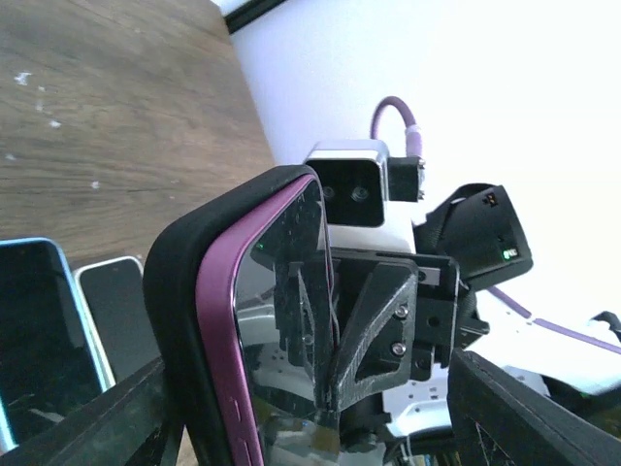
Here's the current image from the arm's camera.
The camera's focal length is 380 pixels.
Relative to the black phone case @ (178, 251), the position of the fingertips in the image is lower.
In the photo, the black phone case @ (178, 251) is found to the left of the gripper.
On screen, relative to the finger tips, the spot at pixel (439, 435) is lower.
